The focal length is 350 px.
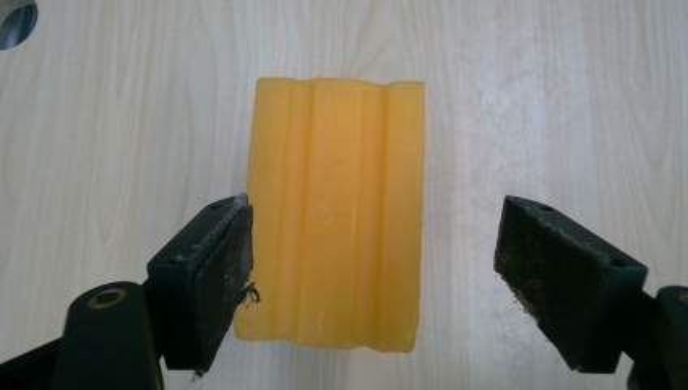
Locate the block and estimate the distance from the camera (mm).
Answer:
[336,212], 137 mm

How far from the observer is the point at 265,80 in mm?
146

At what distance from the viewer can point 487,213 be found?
0.716ft

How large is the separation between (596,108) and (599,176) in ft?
0.15

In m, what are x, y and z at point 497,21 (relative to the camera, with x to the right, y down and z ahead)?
(0.104, -0.117, 0.237)

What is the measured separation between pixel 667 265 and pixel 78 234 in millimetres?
368

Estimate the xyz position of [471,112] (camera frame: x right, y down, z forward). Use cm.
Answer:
(8.3, -5.3, 22.8)

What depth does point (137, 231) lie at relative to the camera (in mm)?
228

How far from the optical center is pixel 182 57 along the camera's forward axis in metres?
0.24

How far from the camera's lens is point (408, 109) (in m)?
0.14

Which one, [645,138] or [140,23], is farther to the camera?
[140,23]

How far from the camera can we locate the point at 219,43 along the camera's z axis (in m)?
0.25

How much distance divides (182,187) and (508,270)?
205 millimetres

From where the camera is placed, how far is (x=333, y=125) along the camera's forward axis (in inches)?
5.58

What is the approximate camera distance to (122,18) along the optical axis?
25.2cm

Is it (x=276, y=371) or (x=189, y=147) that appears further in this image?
(x=189, y=147)

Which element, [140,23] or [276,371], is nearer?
[276,371]

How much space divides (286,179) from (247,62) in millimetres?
140
